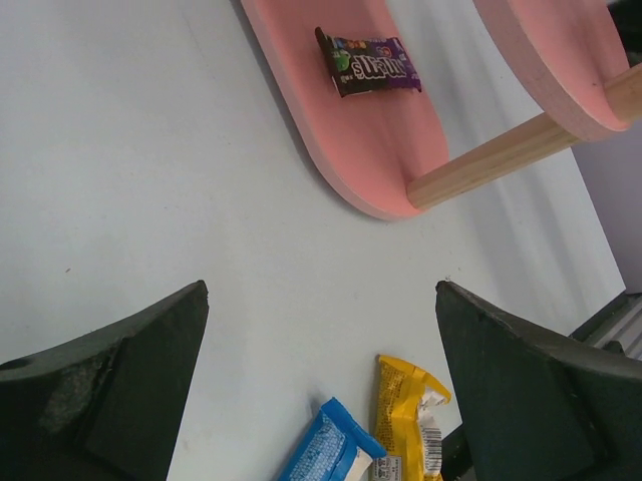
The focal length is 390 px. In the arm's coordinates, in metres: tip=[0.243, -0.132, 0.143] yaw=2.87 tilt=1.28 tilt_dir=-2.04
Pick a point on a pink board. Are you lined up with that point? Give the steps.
Pink board: pixel (371, 142)
Where the gripper would land if lowered vertically: (208, 329)
Error right in the picture ~ 0.124 m
Error up in the picture ~ 0.171 m
Picture right, in the arm's axes = (cos(yaw), sin(yaw)) = (cos(2.87), sin(2.87)) = (-0.963, 0.268)
Picture up, in the arm's axes = (-sin(yaw), cos(yaw)) = (-0.268, -0.963)
Move = error right * picture right + error up * picture up = 0.124 * (-0.963, 0.268) + 0.171 * (-0.268, -0.963) = (-0.165, -0.131) m
New position = tip + move = (0.243, -0.132) + (-0.165, -0.131) = (0.078, -0.263) m
Length of the move = sqrt((-0.165)**2 + (-0.131)**2) = 0.211 m
Lined up (within 0.02 m)? 0.211 >= 0.02, so no
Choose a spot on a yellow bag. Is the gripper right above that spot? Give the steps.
Yellow bag: pixel (406, 430)
Where the gripper would land if lowered vertically: (208, 329)
Error right in the picture ~ 0.149 m
Error up in the picture ~ -0.068 m
Picture right, in the arm's axes = (cos(yaw), sin(yaw)) = (cos(2.87), sin(2.87)) = (-0.963, 0.268)
Picture up, in the arm's axes = (-sin(yaw), cos(yaw)) = (-0.268, -0.963)
Move = error right * picture right + error up * picture up = 0.149 * (-0.963, 0.268) + (-0.068) * (-0.268, -0.963) = (-0.125, 0.105) m
New position = tip + move = (0.243, -0.132) + (-0.125, 0.105) = (0.118, -0.027) m
Length of the move = sqrt((-0.125)**2 + 0.105**2) = 0.163 m
Lined up (within 0.02 m)? 0.163 >= 0.02, so no
